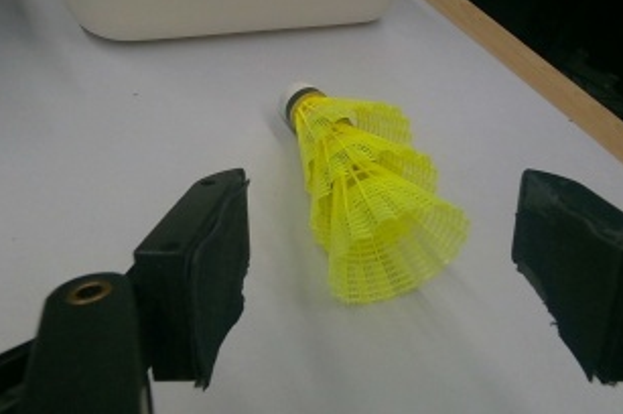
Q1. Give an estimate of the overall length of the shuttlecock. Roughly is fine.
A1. 100 mm

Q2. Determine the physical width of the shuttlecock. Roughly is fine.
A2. 57 mm

